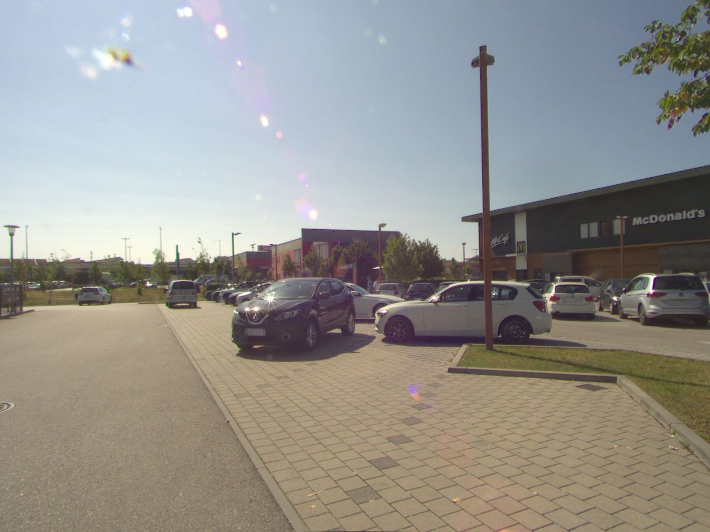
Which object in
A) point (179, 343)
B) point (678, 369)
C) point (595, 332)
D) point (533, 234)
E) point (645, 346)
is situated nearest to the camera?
point (678, 369)

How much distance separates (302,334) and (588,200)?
4175 centimetres

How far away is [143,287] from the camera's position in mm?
76173

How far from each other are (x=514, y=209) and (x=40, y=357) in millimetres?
47655

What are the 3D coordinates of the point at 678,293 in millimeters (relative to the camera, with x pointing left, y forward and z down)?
(-9976, 13399, 833)

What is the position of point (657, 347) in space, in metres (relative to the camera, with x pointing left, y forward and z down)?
(-6.64, 9.51, 1.73)

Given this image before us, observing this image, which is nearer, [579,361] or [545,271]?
[579,361]

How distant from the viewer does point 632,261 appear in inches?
1531

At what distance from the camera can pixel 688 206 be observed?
34.8 metres

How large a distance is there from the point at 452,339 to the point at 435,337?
48cm

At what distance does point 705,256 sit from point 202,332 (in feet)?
121

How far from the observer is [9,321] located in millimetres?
16385

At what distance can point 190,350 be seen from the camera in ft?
32.9

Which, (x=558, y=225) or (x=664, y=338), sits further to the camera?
(x=558, y=225)

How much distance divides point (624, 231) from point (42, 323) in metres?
35.8

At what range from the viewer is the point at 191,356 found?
9.09m

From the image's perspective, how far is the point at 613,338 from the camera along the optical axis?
11.0 meters

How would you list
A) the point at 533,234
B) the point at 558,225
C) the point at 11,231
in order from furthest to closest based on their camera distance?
the point at 533,234 > the point at 558,225 > the point at 11,231

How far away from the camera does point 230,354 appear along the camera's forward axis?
9296 mm

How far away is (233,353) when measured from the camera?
30.8 ft

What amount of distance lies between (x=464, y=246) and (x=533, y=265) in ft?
28.2

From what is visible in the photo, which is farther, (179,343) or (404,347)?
(179,343)

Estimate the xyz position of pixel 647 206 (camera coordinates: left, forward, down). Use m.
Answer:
(-25.26, 37.63, -4.95)
